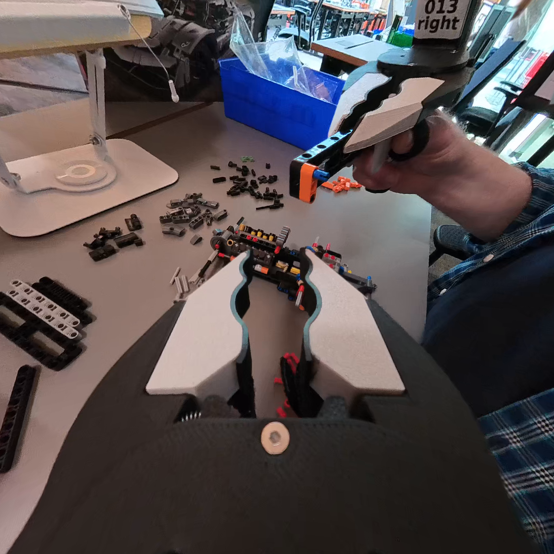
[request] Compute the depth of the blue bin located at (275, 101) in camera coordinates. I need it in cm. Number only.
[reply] 48.5
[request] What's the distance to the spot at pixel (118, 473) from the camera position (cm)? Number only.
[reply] 4.4
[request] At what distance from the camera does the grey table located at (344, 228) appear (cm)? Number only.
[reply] 38.4
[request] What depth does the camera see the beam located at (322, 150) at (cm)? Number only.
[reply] 14.4
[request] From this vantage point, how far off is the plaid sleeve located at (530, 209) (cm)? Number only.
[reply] 28.0
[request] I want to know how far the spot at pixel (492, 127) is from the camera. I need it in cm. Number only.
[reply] 222.6
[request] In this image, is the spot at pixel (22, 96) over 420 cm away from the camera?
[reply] No
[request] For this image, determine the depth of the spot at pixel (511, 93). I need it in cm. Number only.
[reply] 234.1
